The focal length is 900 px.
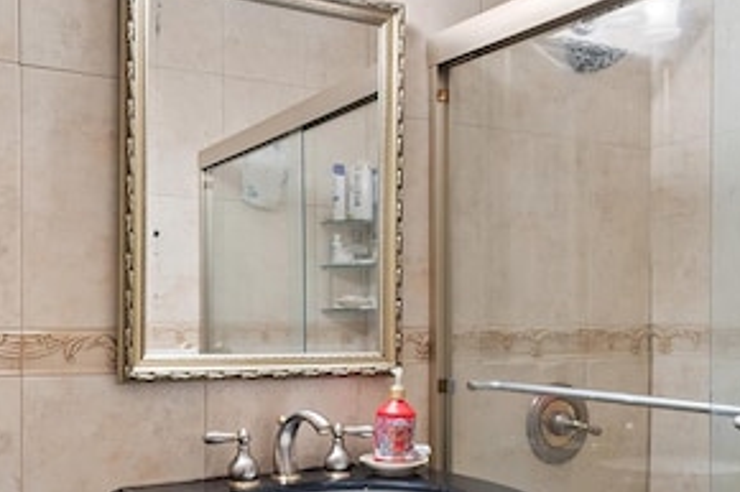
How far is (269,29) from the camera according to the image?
183 cm

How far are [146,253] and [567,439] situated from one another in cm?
100

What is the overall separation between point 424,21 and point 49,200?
96cm

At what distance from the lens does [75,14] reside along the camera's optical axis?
63.7 inches

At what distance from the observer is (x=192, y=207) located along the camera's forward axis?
1694mm

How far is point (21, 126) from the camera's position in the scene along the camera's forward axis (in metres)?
1.55

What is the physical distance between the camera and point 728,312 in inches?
59.1

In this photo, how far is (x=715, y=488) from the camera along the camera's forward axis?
1.53 metres

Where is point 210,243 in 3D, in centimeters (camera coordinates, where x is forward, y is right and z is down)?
(171, -31, 0)

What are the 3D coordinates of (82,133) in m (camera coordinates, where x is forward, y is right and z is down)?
(1.61, -0.52, -0.20)

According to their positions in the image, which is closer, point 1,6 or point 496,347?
point 1,6

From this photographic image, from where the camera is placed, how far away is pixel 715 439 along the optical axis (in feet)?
4.99

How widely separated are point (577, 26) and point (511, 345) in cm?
68

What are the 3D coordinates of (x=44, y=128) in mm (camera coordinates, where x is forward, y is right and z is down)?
(1572, -577, -207)

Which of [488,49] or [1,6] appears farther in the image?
[488,49]

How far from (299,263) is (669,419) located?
0.87m

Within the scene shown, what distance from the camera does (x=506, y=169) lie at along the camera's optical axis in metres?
2.03

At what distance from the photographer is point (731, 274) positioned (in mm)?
1510

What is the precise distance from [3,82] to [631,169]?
1306mm

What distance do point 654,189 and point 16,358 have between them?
4.52 ft

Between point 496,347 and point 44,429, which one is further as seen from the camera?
point 496,347
